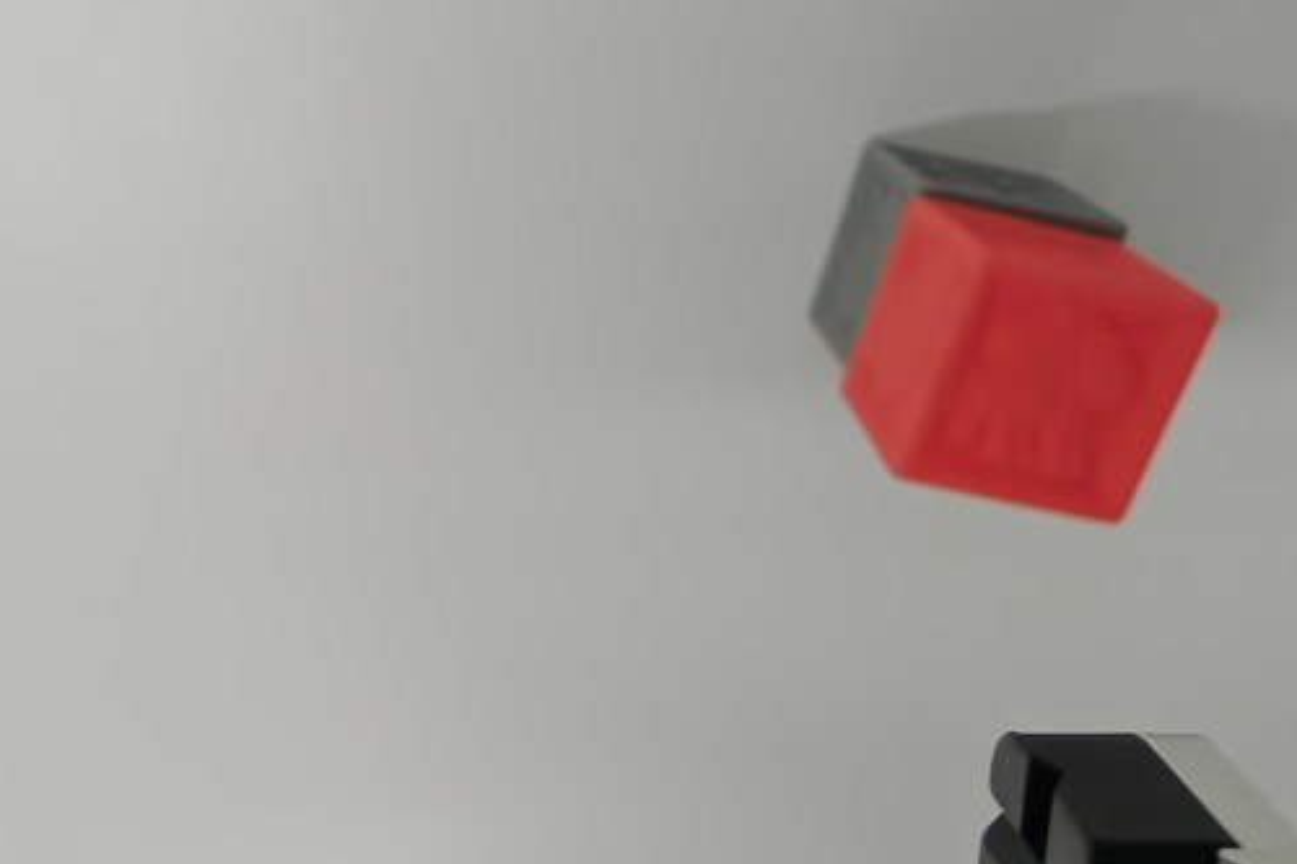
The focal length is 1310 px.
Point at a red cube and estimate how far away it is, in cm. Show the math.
Position in the image: (1023, 356)
Edges: (864, 324), (1177, 397)
Span in the image = √((1177 − 864)² + (397 − 324)²) = 321 px
Real span ≈ 7.4 cm
Distance from the camera = focal length × real span ÷ span in the image = 1310 × 7.4 ÷ 321 = 30.2 cm
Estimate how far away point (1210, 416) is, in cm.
41.2
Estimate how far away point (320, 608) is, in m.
0.440
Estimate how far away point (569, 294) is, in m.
0.399
